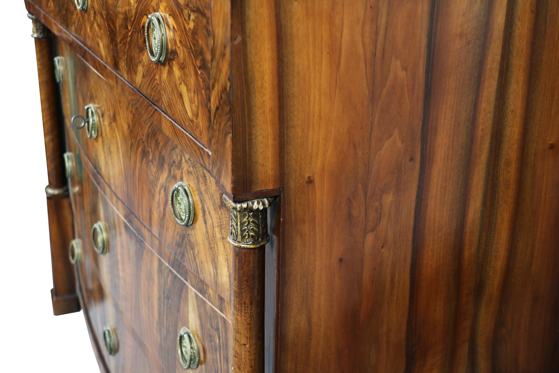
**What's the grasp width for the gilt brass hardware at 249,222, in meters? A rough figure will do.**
0.06m

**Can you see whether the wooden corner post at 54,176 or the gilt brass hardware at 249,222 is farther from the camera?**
the wooden corner post

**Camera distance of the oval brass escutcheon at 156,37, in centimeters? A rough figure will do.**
127cm

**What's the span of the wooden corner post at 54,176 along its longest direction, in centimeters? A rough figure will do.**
69cm

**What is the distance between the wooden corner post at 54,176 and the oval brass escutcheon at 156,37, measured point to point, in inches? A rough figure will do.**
41in

